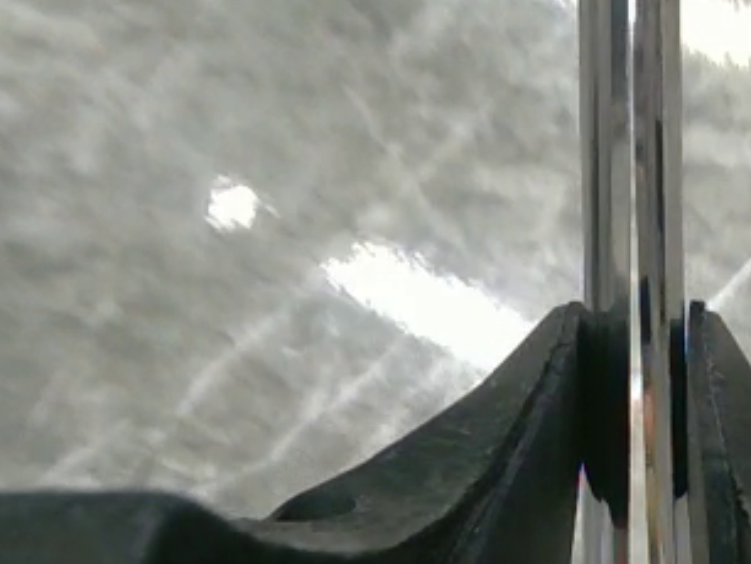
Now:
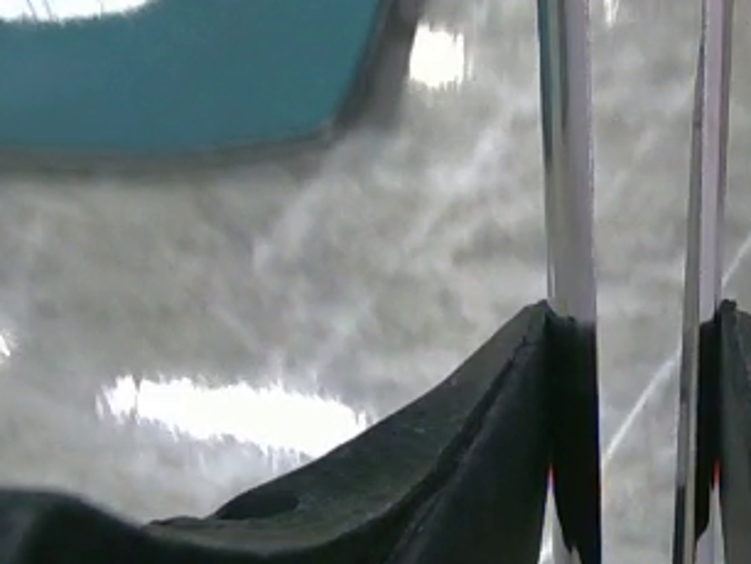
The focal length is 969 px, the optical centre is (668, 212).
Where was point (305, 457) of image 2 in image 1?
[403, 254]
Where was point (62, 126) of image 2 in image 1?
out of view
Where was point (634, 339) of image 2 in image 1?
out of view
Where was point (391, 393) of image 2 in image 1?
[494, 205]
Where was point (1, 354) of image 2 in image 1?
[168, 103]
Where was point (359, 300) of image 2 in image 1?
[480, 104]
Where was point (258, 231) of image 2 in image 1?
[399, 20]
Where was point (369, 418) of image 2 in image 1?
[468, 226]
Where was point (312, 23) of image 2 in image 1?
out of view
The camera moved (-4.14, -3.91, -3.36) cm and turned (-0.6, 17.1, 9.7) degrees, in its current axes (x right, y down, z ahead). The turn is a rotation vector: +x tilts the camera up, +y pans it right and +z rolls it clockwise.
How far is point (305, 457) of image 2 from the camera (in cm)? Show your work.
In image 1: (403, 254)
Lens distortion: small
With the camera's turn undone = (403, 254) rotated by (0.6, -17.1, -9.7) degrees = (67, 326)
Parallax in x = 67 - 305 = -238 px
Pixels from centre = 67 - 668 = -601 px
Depth = (focal length * move right - pixels from centre * move ahead) / parallax = (969 * (-4.14) - (-601) * (-3.36)) / (-238) = (-4011.66 - 2019.36) / (-238) = -6031.02 / (-238) = 25.3 cm
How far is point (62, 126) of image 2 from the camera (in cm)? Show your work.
In image 1: out of view, so can't triangulate
Depth ~ 23.0 cm
